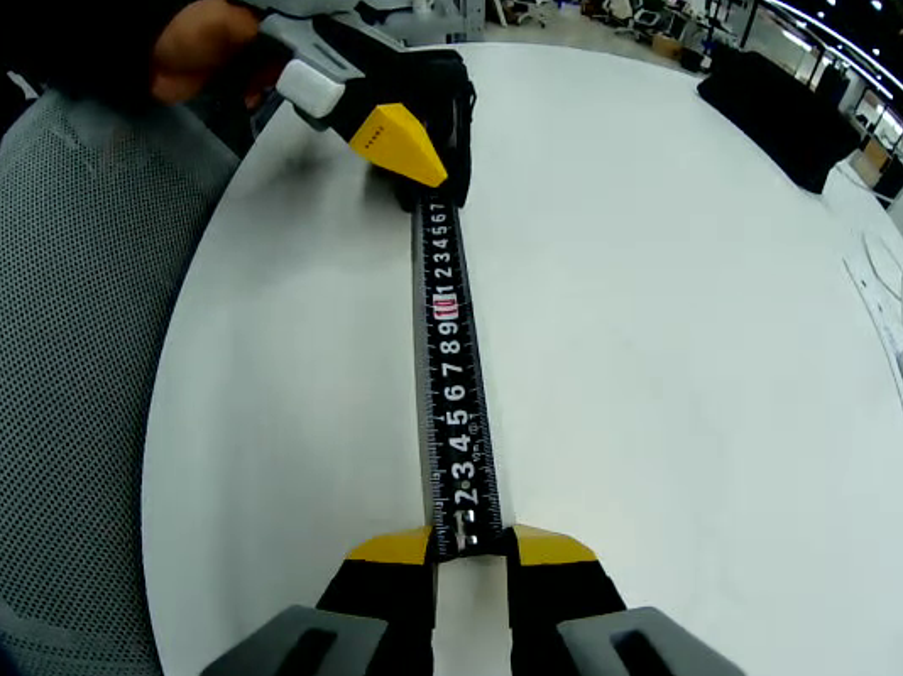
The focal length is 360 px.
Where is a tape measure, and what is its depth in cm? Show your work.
Pixel: (455, 433)
Opposite edges: (418, 379), (481, 371)
Size in the image = sqrt((481 - 418)^2 + (379 - 371)^2) = 64 px
Real size ≈ 2.4 cm
Depth = focal length * real size / size in the image = 360 * 2.4 / 64 = 13.5 cm
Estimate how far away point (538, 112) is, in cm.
25.9
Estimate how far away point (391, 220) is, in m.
0.196
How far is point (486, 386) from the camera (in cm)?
15.2
